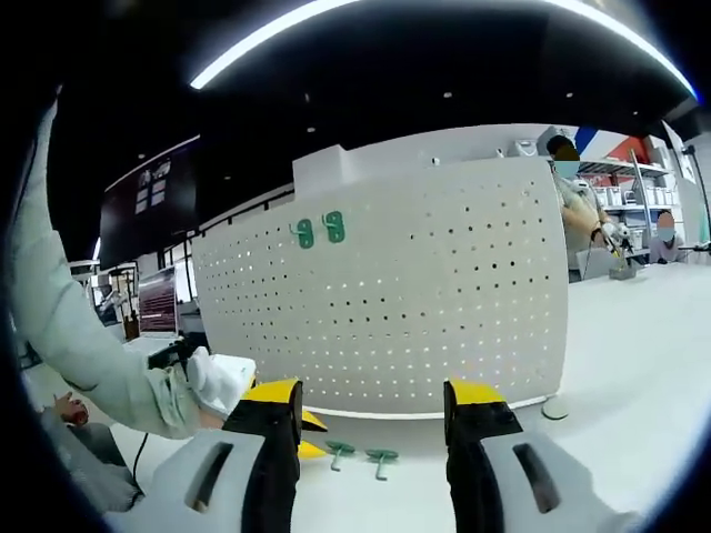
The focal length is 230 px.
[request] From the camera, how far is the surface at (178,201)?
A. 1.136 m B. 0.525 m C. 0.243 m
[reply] B
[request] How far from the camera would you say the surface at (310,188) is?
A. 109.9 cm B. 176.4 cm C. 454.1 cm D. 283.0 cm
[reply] D
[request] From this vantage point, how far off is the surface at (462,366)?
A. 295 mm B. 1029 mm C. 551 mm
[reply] A
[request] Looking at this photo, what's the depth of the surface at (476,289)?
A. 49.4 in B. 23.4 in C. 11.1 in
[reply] C
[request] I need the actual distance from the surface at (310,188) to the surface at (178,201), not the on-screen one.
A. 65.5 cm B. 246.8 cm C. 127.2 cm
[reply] B
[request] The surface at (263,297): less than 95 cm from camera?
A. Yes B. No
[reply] A
